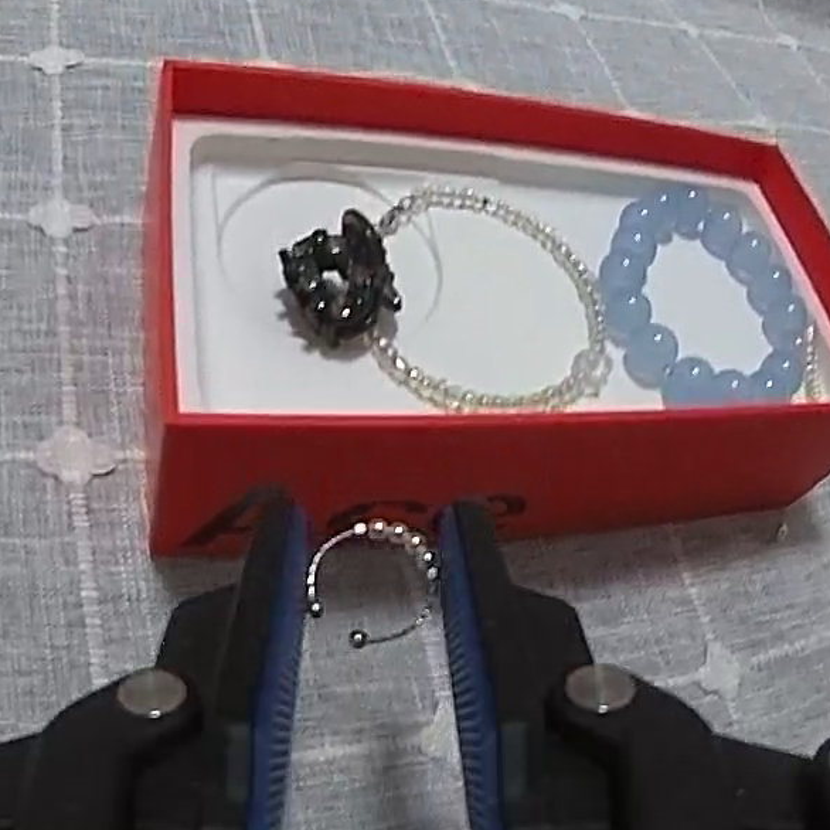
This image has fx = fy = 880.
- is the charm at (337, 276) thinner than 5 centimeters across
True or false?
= True.
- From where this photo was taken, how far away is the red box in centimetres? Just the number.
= 17.1
